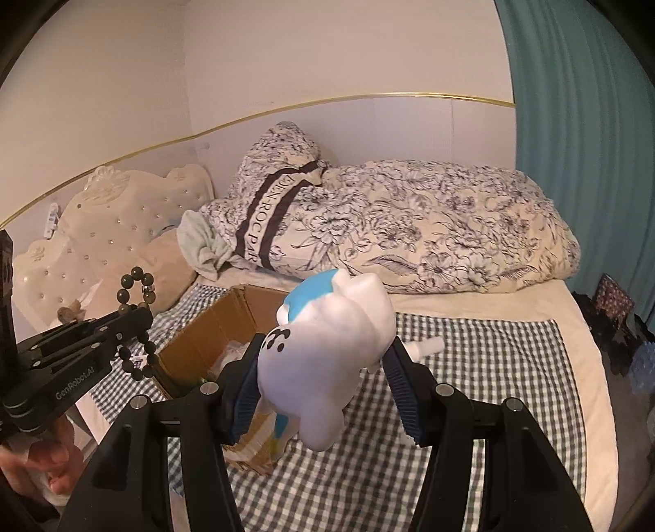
Query: How far apart are pixel x=162, y=186 and the box at x=205, y=340 in real space, point to point, in millimeters? Roughly is fine. Return JSON.
Result: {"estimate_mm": 1377}
Query: Which of the box at x=205, y=340 and the white plush toy at x=328, y=360 is at the greater distance from the camera? Return JSON.
Result: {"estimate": "box"}
Query: Need depth of pixel x=238, y=76 from the camera. I need it in millimeters. Roughly is fine. Return JSON.
Result: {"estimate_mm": 1169}
